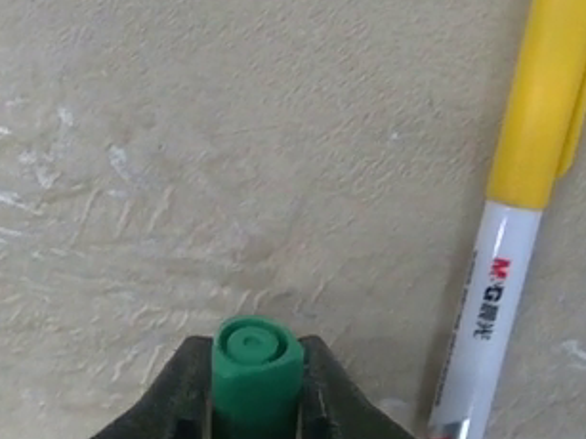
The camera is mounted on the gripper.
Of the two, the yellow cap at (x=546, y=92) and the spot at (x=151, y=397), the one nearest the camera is the spot at (x=151, y=397).
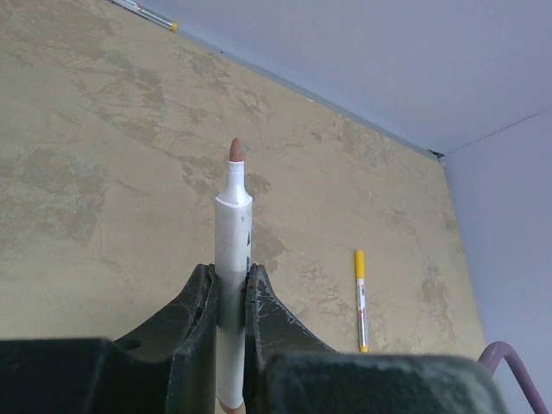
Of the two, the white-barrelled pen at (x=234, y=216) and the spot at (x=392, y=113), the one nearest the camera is the white-barrelled pen at (x=234, y=216).
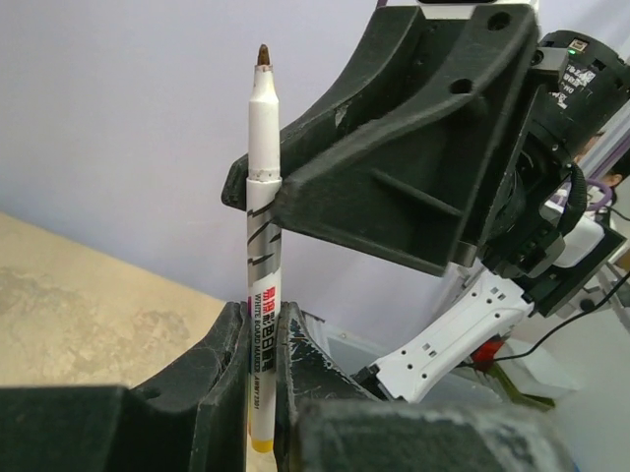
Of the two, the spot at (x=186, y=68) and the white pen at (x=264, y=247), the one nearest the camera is the white pen at (x=264, y=247).
